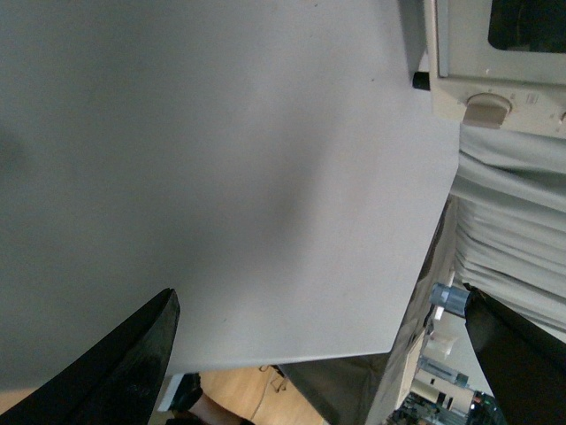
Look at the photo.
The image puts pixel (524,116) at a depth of 12 inches.
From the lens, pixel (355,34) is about 9 inches away.
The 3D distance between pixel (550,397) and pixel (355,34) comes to 9 inches.
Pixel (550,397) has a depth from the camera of 3 inches.
